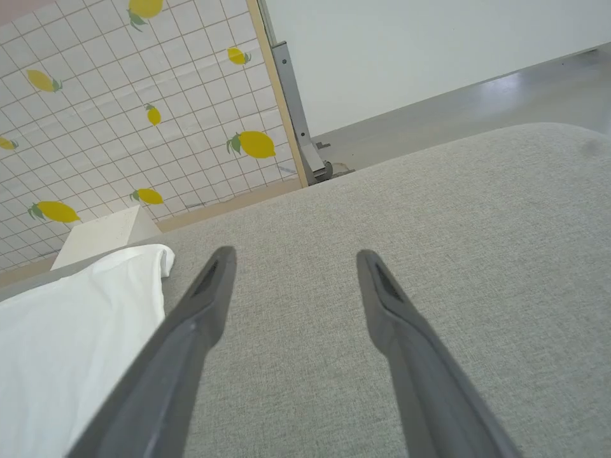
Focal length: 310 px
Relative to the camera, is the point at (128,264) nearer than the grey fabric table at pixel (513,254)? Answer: No.
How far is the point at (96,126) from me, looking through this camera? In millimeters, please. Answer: 713 millimeters.
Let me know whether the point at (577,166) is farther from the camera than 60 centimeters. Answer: No.
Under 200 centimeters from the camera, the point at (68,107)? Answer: Yes.
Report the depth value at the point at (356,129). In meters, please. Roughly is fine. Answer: 1.07 meters.
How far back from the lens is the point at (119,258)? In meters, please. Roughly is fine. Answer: 0.33 meters.
